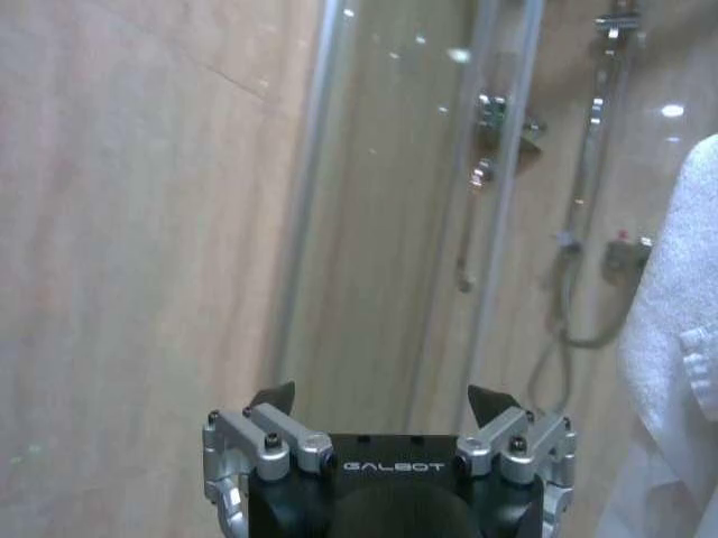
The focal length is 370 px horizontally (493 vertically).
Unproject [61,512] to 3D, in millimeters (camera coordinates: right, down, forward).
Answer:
(-571, 346, 686)

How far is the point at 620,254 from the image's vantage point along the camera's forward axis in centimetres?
115.3

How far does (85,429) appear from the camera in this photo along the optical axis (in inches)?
27.12

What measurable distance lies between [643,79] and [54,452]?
1705 millimetres

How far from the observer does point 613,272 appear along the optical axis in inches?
46.46

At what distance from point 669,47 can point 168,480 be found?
1.664 m

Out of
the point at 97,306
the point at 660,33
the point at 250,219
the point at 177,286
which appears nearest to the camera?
the point at 97,306

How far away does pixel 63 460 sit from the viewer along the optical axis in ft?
2.211

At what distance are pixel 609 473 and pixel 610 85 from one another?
3.086ft

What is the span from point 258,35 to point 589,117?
43.23 inches

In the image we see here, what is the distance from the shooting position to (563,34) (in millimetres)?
1316

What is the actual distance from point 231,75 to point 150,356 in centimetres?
47.5

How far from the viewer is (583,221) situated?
1244mm

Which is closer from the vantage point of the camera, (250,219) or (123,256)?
(123,256)

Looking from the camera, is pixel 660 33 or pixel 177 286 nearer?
pixel 177 286

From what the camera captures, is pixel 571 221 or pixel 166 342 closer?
pixel 166 342

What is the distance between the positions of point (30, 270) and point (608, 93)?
61.39 inches

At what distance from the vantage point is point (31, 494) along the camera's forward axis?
2.136ft

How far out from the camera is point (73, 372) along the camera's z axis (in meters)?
0.660

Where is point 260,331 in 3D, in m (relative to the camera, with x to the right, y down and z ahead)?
(-0.256, 0.115, 0.905)

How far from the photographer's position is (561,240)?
1263 mm

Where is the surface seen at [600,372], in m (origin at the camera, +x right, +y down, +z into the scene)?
(0.763, 0.251, 1.173)

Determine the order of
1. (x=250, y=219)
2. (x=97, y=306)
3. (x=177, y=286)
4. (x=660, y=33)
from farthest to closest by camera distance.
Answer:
(x=660, y=33) > (x=250, y=219) > (x=177, y=286) > (x=97, y=306)
